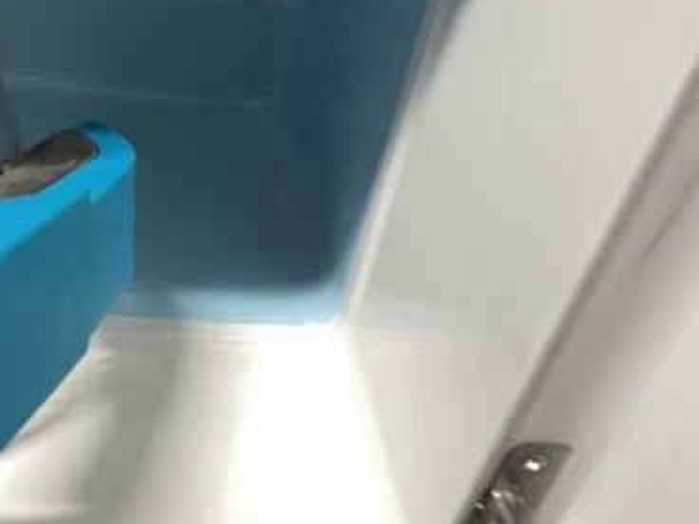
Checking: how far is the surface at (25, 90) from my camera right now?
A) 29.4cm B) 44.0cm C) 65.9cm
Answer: A)
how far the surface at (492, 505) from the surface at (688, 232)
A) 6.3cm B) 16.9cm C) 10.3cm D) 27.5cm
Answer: A)
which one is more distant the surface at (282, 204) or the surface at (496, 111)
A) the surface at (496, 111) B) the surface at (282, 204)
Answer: B)
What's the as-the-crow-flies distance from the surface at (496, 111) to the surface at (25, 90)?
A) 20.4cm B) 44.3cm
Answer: A)
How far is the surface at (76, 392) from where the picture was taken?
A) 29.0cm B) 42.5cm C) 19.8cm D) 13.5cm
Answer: C)
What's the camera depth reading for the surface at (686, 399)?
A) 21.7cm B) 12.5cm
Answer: B)
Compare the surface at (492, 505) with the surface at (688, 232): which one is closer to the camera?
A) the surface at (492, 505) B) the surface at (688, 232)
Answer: B)
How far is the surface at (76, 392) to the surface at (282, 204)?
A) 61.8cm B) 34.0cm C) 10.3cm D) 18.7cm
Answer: C)
